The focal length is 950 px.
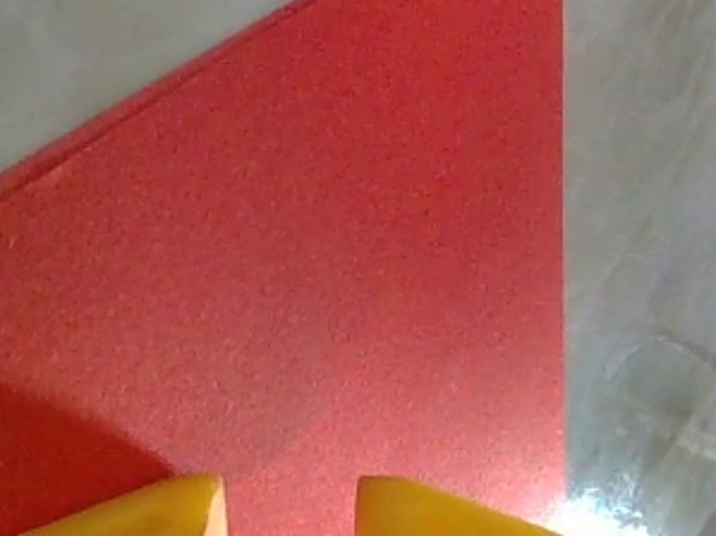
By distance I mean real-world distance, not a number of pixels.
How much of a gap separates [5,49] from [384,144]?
0.148 ft

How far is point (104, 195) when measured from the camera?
70 millimetres

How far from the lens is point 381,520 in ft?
0.270

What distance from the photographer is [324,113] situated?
3.45 inches

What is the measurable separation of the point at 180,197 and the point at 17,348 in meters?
0.018

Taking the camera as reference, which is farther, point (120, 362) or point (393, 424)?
point (393, 424)

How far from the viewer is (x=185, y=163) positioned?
76 mm

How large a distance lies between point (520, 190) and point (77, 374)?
0.226 ft

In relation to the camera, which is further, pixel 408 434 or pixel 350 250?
pixel 408 434

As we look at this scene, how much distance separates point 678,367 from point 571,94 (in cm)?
11.4

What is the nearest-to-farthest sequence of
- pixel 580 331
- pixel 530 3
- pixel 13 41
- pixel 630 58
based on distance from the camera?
pixel 13 41 → pixel 530 3 → pixel 630 58 → pixel 580 331

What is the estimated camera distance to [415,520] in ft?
0.270

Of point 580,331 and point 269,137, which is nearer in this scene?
point 269,137

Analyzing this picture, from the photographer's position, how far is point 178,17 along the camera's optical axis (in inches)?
2.77

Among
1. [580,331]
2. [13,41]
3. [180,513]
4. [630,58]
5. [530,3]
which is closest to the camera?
[13,41]

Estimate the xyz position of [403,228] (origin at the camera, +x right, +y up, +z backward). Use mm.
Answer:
(5, 5, -105)

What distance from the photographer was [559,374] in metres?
0.160

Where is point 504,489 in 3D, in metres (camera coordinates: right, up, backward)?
(0.023, -0.036, -0.159)

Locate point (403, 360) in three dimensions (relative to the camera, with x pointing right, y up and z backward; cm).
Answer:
(0.5, -1.1, -11.6)

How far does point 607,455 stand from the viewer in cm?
20.2

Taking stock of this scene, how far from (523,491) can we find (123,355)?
104 millimetres

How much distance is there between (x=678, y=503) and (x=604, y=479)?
3.02 inches

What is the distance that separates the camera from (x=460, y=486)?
0.144 metres
